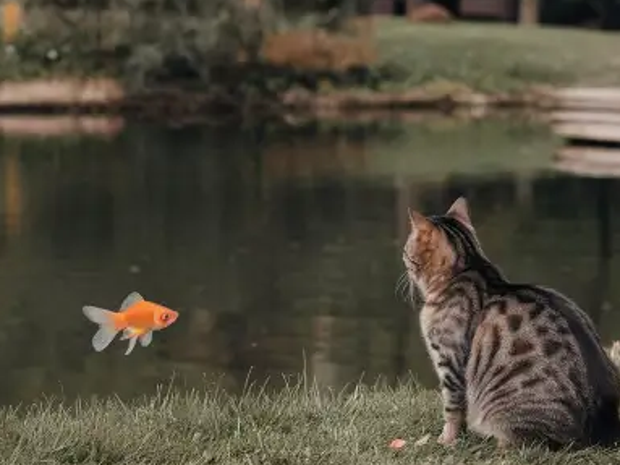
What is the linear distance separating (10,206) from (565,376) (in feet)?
36.1

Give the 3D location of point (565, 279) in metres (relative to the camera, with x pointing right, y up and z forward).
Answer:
(1.71, -0.31, 11.17)

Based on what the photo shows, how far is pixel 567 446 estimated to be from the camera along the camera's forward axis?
4.05 metres

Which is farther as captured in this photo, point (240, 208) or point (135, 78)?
point (135, 78)

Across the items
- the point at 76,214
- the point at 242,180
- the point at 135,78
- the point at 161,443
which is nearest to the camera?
the point at 161,443

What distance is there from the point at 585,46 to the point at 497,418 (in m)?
24.7

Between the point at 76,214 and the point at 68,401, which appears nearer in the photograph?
the point at 68,401

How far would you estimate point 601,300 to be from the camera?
10.6 m

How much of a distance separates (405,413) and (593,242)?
8.44 metres

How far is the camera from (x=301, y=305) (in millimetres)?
10135

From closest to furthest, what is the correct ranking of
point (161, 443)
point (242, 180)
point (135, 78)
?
point (161, 443) < point (242, 180) < point (135, 78)

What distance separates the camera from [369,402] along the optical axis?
16.4ft

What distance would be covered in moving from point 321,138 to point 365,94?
5.24m

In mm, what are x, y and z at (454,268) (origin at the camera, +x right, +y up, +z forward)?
(372, -92, 4311)

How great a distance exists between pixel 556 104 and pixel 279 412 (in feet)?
72.9

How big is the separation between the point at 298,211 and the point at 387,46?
13388mm

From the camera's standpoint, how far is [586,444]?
4112 millimetres

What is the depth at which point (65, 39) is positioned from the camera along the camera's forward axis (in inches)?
1019

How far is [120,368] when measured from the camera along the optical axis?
8.62 m

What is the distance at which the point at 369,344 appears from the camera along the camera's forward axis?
9.10 meters

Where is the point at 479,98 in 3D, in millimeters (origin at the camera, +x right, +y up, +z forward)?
(2740, 2166, 26963)

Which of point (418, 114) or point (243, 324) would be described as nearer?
point (243, 324)

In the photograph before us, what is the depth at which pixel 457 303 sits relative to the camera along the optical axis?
13.9 feet
